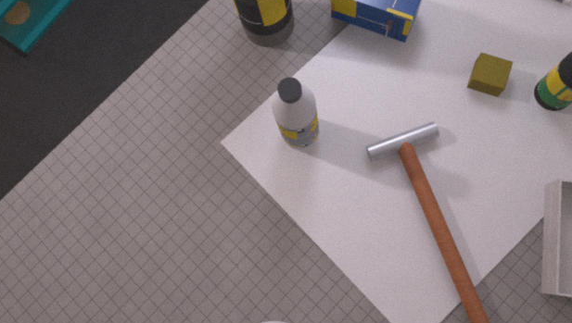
- the box at (375, 1) distance from lens: 0.712 meters.
- the hammer at (437, 221) distance from lens: 0.673 meters.
- pixel (258, 41) depth from viewpoint: 0.781 meters.
